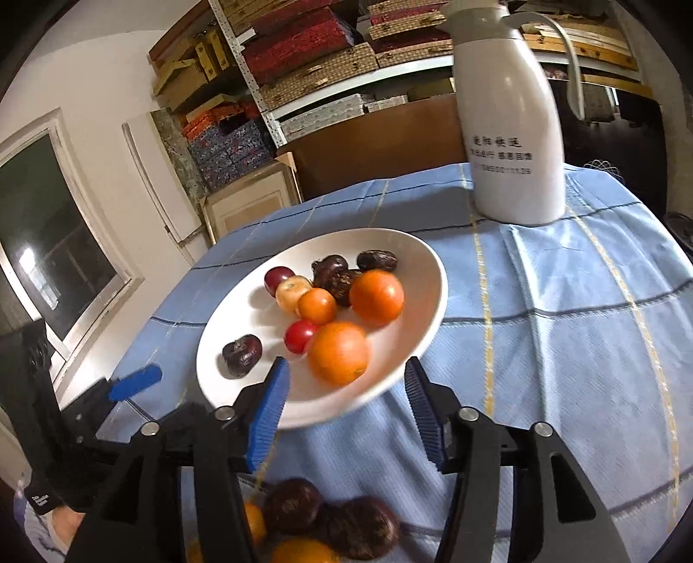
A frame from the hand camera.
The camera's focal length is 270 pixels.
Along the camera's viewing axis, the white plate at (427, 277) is 229 millimeters out.
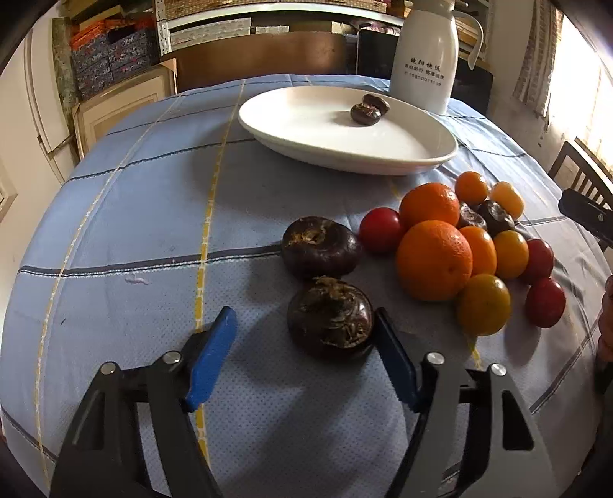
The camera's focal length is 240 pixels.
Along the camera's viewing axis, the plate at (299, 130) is 248 millimeters out.
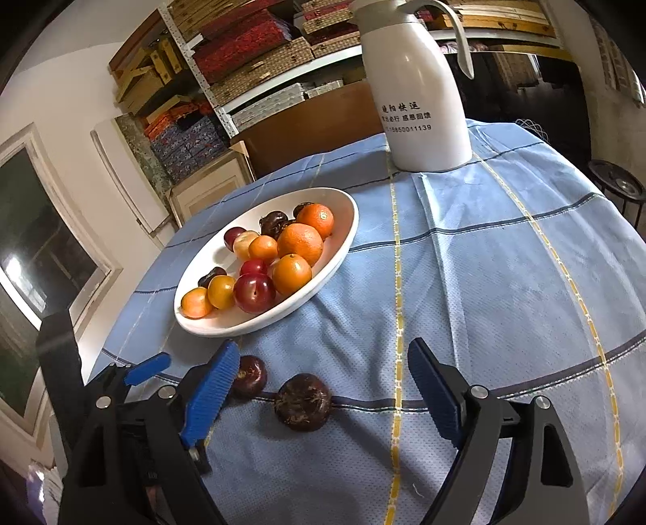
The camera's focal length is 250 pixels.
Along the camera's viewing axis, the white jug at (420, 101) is 256 millimeters out.
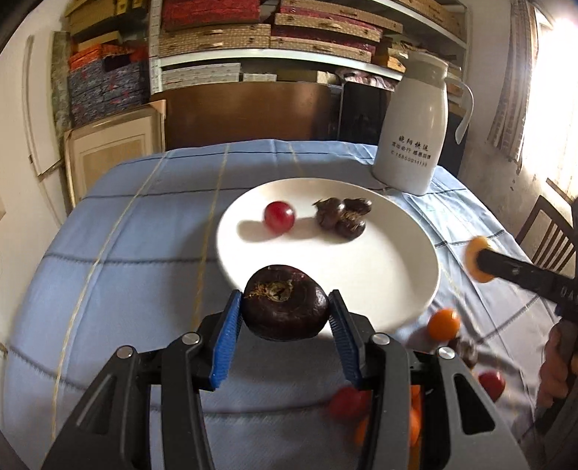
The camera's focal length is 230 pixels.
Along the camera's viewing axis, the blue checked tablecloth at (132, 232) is 270 millimeters out.
